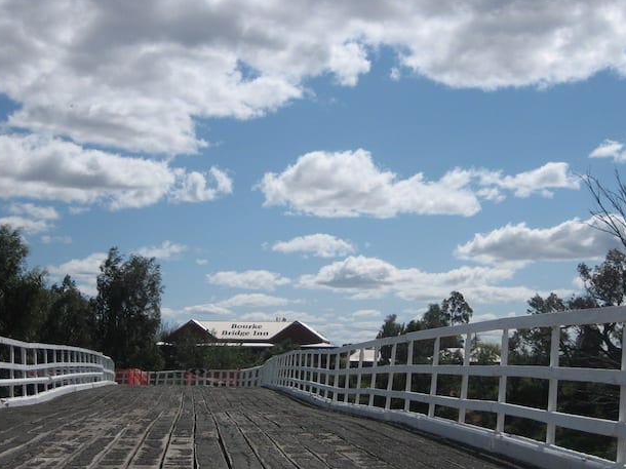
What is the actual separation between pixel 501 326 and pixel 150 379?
46510mm

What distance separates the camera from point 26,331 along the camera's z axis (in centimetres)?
3395

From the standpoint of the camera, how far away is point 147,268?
75642 mm

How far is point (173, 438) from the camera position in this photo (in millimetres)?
9435

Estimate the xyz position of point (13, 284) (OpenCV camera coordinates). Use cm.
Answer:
(-1111, 187, 3313)

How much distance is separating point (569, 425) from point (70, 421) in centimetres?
681

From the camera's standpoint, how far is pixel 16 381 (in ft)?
51.2

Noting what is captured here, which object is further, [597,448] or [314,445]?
[597,448]

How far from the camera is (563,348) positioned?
64.9ft

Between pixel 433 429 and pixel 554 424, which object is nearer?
pixel 554 424

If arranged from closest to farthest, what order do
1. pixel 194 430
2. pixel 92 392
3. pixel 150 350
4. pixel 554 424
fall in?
pixel 554 424, pixel 194 430, pixel 92 392, pixel 150 350

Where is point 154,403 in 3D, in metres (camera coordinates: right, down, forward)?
(-3.05, 3.26, 17.18)

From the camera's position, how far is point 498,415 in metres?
9.25

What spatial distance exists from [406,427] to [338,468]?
4.72m

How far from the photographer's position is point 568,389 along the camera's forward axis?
18601 mm

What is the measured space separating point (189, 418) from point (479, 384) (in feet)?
63.0

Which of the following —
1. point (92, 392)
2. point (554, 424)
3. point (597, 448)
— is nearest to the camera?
point (554, 424)

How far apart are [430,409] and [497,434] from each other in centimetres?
259

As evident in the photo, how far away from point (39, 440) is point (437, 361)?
511cm

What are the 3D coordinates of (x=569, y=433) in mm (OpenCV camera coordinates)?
(5790, 4504, 20310)

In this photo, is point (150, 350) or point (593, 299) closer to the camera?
point (593, 299)

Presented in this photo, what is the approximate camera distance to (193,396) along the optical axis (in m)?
21.4

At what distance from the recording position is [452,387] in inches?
1144
